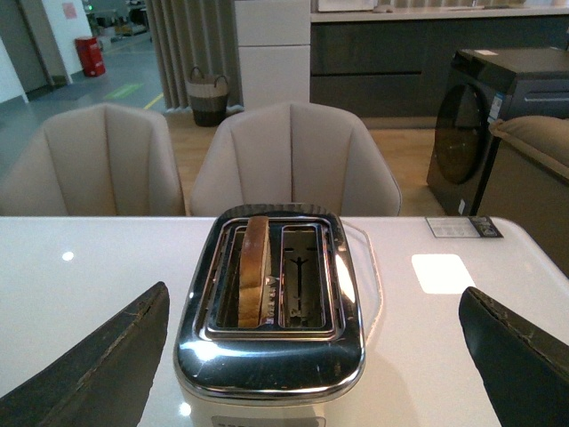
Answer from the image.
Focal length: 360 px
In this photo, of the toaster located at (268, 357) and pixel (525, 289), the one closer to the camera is the toaster located at (268, 357).
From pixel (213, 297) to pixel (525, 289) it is 539 mm.
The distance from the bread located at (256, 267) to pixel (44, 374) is 237 mm.
